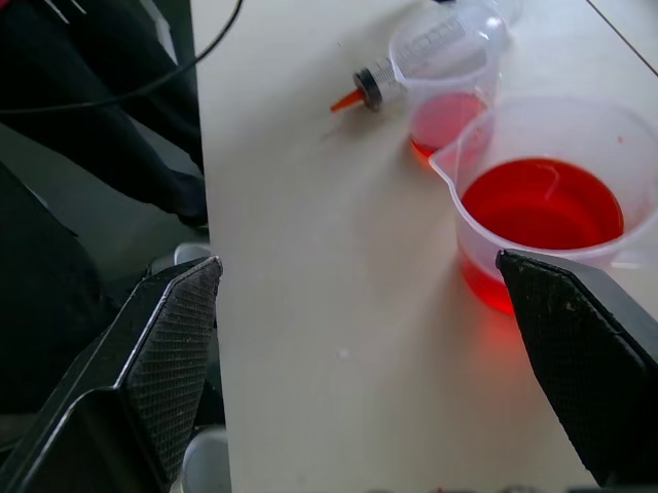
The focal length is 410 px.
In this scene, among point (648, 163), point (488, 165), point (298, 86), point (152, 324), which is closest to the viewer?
point (152, 324)

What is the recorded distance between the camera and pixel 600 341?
0.213ft

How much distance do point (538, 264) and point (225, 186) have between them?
33.5cm

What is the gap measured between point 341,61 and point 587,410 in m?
0.403

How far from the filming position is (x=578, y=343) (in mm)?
71

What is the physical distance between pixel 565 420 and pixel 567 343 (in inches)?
0.59

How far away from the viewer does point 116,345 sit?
0.201ft

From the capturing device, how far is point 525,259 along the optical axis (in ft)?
0.299

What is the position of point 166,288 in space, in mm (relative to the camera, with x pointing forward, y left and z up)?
(75, 29, -8)

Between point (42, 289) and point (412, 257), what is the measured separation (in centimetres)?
26.9

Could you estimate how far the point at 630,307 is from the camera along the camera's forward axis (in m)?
0.066

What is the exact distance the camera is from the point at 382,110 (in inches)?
14.46

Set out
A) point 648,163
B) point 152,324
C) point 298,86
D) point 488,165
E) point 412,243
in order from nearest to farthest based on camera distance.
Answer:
point 152,324
point 648,163
point 488,165
point 412,243
point 298,86

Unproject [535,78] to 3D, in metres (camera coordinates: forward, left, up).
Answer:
(0.340, -0.180, 0.143)

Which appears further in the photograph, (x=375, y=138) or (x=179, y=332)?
(x=375, y=138)

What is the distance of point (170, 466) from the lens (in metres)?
0.067

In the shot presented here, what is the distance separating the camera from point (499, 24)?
0.371 meters

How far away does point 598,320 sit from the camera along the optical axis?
6.6 cm

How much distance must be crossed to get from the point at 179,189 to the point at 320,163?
781 millimetres

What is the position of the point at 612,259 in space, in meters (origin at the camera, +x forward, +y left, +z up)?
(0.188, -0.135, -0.006)

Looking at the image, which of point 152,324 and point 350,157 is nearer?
point 152,324

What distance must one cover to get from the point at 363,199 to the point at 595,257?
184 mm

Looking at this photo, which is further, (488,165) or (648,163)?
(488,165)
